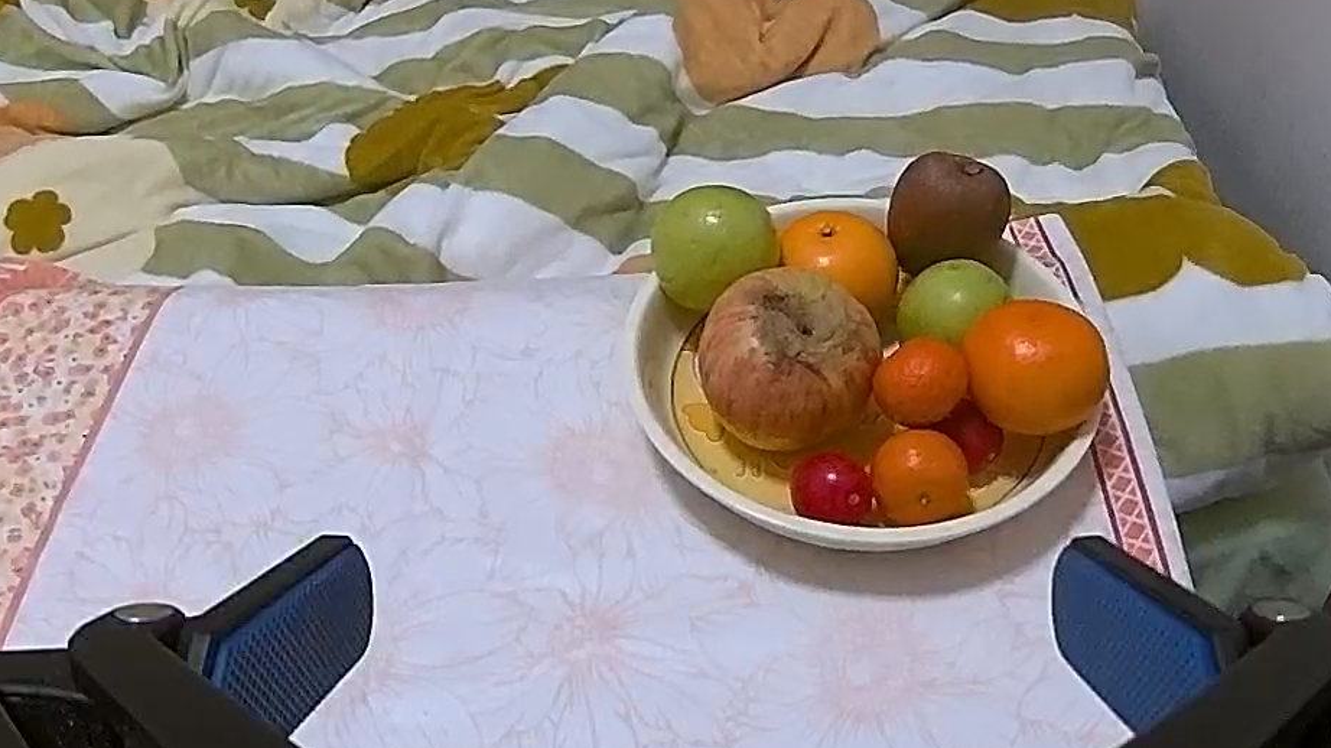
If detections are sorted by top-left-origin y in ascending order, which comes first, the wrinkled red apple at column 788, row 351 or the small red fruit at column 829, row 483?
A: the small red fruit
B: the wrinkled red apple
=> B: the wrinkled red apple
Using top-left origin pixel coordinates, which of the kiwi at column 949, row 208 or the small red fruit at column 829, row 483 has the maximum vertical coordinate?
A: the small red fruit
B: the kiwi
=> A: the small red fruit
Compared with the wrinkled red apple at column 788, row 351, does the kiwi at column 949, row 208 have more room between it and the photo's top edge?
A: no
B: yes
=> A: no
